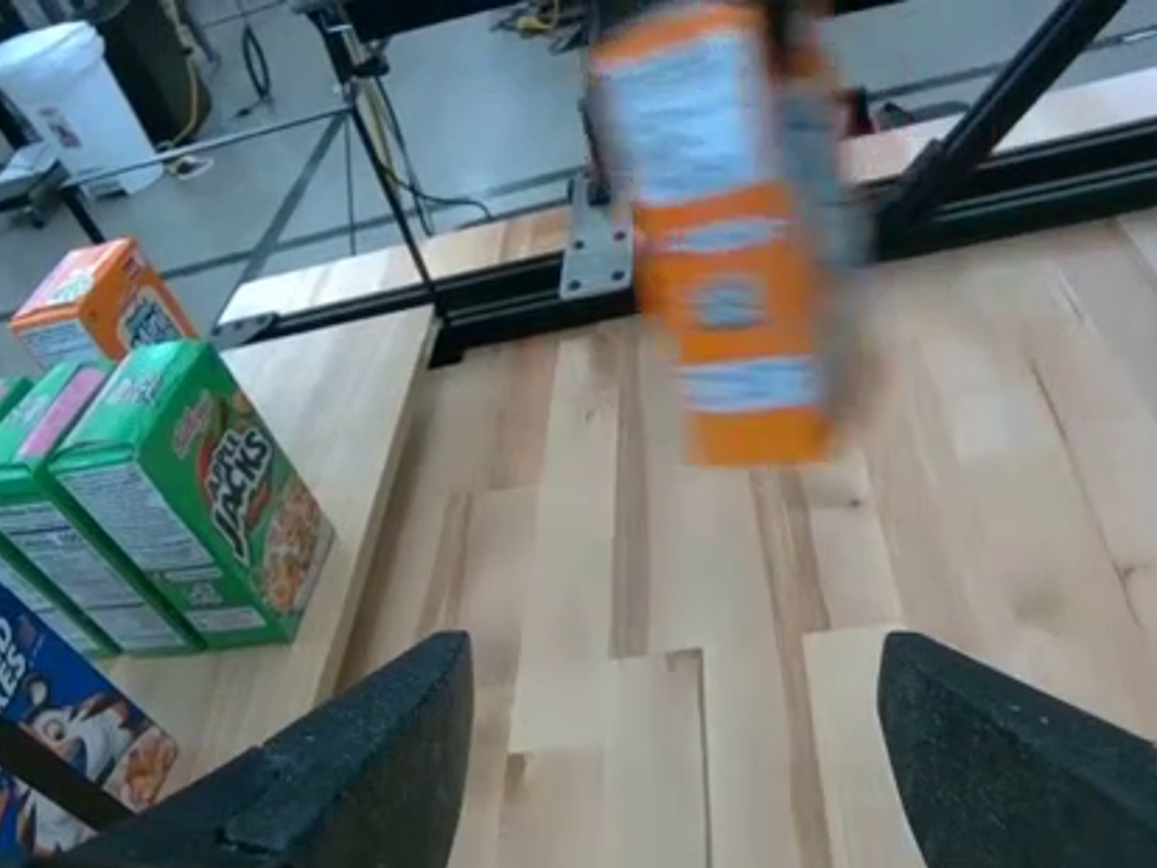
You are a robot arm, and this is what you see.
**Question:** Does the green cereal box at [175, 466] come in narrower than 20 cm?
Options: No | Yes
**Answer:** Yes

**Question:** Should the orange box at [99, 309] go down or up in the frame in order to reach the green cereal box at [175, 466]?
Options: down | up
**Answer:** down

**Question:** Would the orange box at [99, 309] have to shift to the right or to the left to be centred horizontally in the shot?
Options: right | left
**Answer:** right

